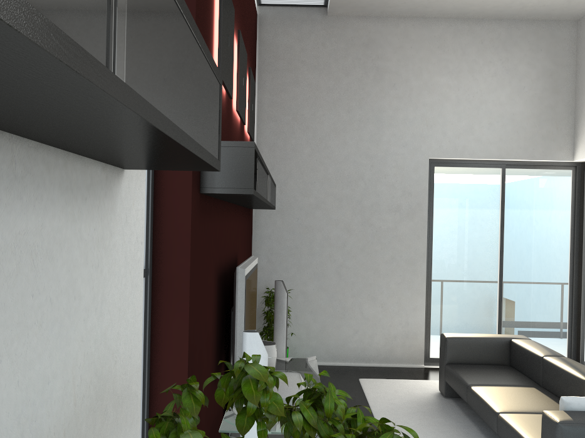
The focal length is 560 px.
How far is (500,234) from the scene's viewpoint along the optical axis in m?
7.24

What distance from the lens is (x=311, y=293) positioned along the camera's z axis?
7.15 m

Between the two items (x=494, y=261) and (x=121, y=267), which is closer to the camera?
(x=121, y=267)

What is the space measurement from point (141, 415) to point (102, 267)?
1.53m

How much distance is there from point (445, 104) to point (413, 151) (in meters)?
0.72

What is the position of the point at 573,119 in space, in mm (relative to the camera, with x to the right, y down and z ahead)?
(3603, -1281, 7151)

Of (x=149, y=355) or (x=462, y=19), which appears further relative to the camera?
(x=462, y=19)

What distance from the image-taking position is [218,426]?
4220 millimetres

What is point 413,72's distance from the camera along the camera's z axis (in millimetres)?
7166

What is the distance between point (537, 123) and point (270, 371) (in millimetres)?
6849

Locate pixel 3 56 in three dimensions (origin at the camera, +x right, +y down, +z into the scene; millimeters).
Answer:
(-286, -161, 551)

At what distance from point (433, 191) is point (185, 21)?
6.41 metres

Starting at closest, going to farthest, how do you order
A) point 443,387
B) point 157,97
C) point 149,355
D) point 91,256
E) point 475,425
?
point 157,97, point 91,256, point 149,355, point 475,425, point 443,387

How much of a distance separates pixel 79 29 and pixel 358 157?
6.64 metres

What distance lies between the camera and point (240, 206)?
5557 mm

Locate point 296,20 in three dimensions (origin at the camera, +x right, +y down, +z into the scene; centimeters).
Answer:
(5, -256, 718)

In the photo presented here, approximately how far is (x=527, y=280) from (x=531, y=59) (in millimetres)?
2854

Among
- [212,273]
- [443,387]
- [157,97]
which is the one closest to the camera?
[157,97]

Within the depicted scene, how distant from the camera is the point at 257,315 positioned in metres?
7.15

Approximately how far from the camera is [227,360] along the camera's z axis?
185 inches

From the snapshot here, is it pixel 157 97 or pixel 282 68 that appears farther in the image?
pixel 282 68

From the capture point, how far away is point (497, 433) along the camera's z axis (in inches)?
169

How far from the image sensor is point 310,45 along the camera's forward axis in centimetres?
717
